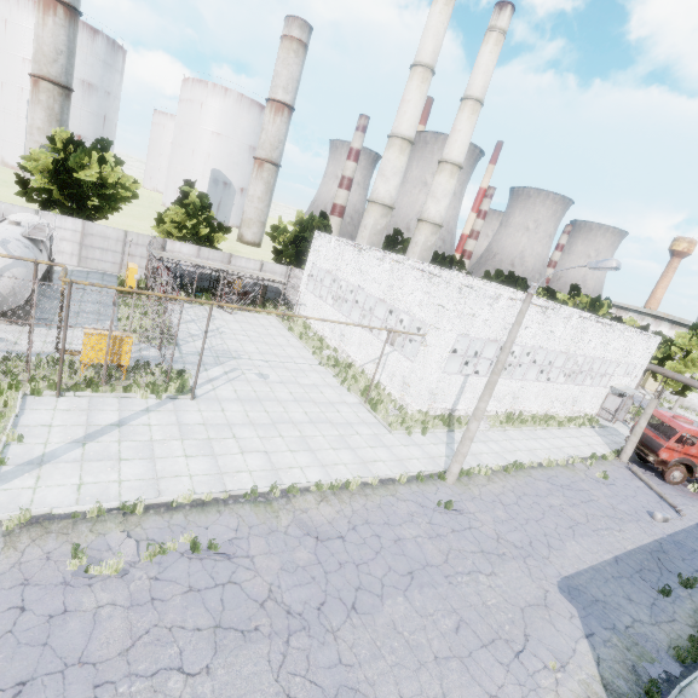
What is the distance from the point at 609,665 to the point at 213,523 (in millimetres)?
11370

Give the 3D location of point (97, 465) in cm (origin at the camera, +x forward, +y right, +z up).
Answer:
(1168, -770, -353)

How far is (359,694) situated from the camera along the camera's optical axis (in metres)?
8.26

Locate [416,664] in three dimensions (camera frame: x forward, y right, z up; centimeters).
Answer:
(924, 154, -726)

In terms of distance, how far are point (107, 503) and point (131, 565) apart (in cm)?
204

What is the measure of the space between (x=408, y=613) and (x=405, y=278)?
17793 millimetres

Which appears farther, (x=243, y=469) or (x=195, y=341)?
(x=195, y=341)

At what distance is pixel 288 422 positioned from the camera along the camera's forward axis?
17.5 m

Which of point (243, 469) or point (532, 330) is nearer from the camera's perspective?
point (243, 469)

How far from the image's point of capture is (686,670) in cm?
1164

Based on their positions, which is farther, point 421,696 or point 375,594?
point 375,594

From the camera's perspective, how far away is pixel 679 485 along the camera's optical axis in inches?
990

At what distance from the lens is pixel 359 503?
1389cm

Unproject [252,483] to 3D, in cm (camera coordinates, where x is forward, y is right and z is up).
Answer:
(1311, -328, -451)

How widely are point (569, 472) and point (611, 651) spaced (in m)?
11.6

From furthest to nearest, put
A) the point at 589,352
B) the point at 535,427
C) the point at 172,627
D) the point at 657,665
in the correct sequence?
the point at 589,352
the point at 535,427
the point at 657,665
the point at 172,627

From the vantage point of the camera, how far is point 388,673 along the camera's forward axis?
29.1 ft

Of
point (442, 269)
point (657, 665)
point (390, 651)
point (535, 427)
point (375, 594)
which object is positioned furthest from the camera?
point (442, 269)

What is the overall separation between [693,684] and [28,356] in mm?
23981

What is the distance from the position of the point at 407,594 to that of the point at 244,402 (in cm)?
1052

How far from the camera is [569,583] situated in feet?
44.3

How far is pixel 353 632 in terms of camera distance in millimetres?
9466

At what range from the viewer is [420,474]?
53.8ft
